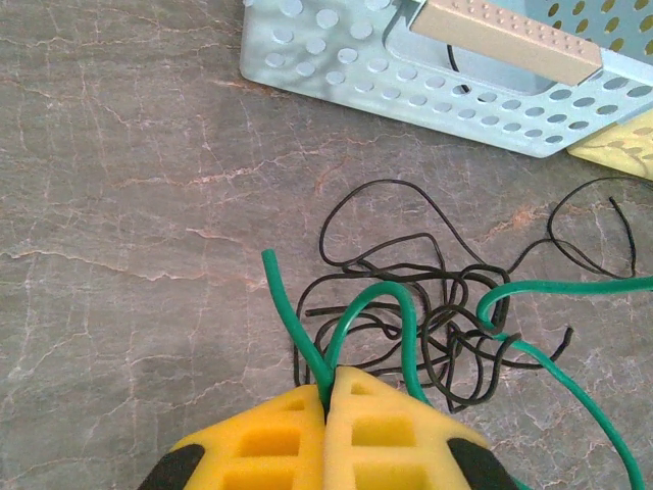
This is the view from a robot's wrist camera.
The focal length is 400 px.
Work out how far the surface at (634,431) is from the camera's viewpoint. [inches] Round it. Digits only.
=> 8
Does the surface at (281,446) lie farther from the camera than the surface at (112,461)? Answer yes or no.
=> no
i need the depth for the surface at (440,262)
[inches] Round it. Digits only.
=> 8
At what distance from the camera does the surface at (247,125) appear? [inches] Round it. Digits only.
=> 8
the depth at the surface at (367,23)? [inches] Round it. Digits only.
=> 6
